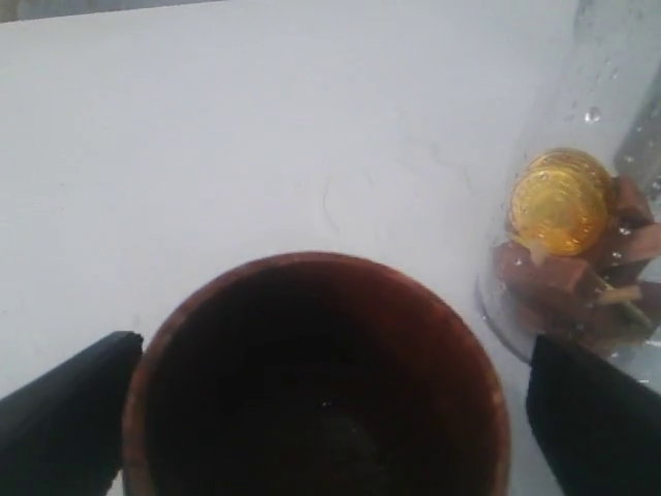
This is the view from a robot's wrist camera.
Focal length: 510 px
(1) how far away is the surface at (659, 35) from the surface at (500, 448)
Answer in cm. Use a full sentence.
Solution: The real-world distance between the surface at (500, 448) and the surface at (659, 35) is approximately 9.0 centimeters.
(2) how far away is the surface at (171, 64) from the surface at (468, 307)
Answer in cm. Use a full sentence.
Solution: The real-world distance between the surface at (468, 307) and the surface at (171, 64) is approximately 23.8 centimeters.
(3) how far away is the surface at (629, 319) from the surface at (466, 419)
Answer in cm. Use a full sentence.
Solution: The real-world distance between the surface at (466, 419) and the surface at (629, 319) is approximately 8.1 centimeters.
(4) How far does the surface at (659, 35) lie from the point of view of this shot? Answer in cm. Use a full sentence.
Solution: Along the camera's viewing axis, the surface at (659, 35) is 10.7 centimeters out.
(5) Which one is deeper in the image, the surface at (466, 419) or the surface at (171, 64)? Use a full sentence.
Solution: Between the surface at (171, 64) and the surface at (466, 419), the greater distance from the camera belongs to the surface at (171, 64).
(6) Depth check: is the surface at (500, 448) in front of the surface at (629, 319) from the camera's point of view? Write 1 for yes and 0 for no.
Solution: 1
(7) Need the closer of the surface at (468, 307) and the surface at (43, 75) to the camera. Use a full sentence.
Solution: Of the surface at (468, 307) and the surface at (43, 75), the camera is closer to the surface at (468, 307).
